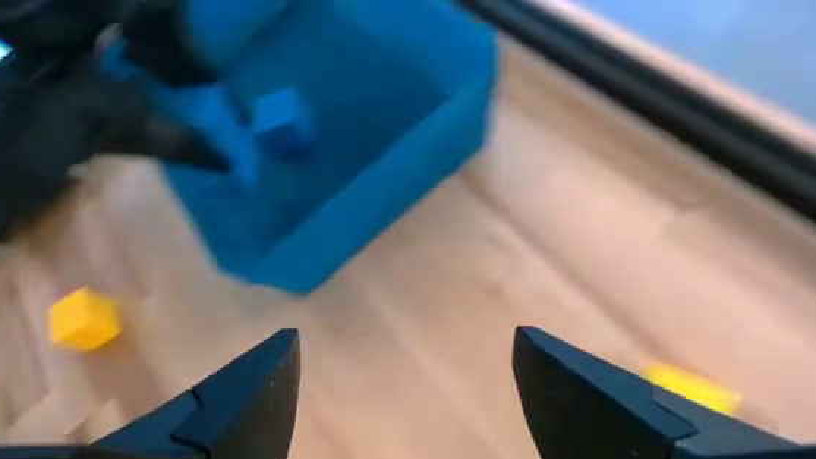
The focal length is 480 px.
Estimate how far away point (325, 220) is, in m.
0.249
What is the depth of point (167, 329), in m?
0.326
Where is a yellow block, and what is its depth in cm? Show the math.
Location: (82, 314)
Edges: (70, 296), (96, 348)
Span in the image = √((96 − 70)² + (348 − 296)²) = 58 px
Actual span ≈ 4.1 cm
Distance from the camera = focal length × actual span / span in the image = 480 × 4.1 / 58 = 33.9 cm
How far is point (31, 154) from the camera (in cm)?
19.1
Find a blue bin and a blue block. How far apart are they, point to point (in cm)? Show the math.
Blue bin: at (384, 60), depth ≈ 34.5 cm
Blue block: at (280, 112), depth ≈ 31.9 cm
Offset across the image ≈ 8.4 cm
Depth offset = 34.5 − 31.9 = 2.6 cm
Straight-line distance = √(offset across the image² + depth offset²) = √(8.4² + 2.6²) = 8.8 cm
